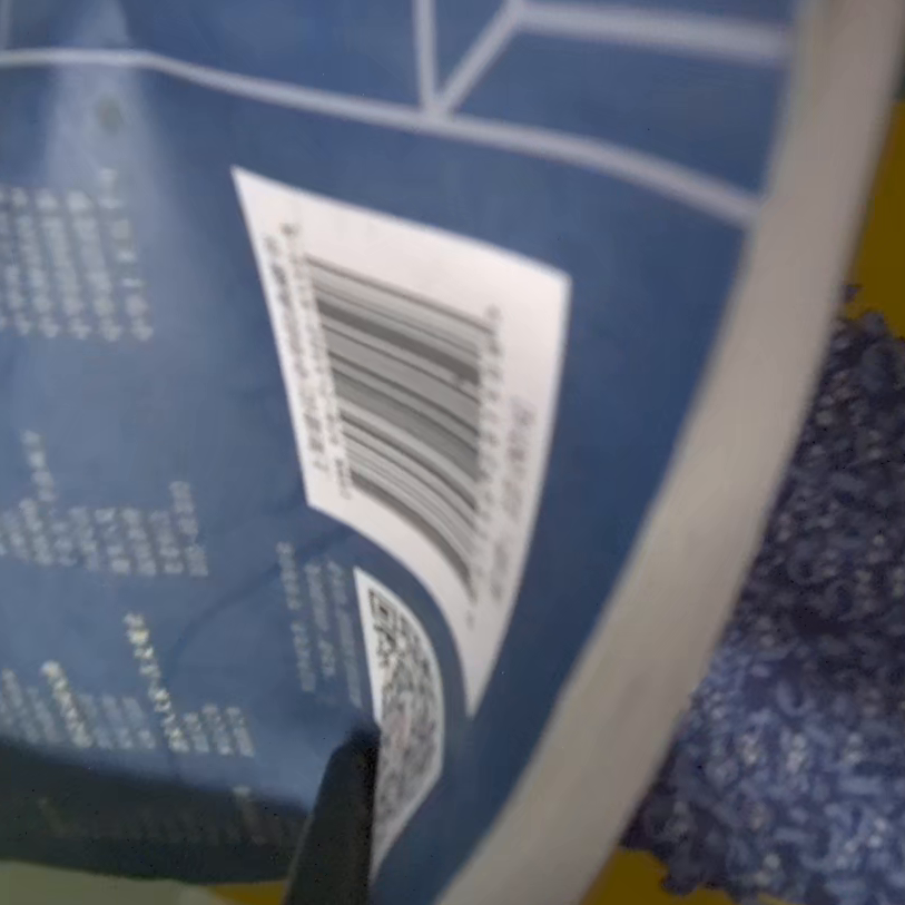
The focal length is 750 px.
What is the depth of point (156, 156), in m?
0.07
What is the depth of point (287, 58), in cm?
6.3
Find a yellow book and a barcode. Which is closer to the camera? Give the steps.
Yellow book: pixel (879, 885), depth ≈ 11.3 cm
Barcode: pixel (405, 347), depth ≈ 6.6 cm
Depths: 6.6 < 11.3
Closer to the camera: barcode
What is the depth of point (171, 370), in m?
0.08
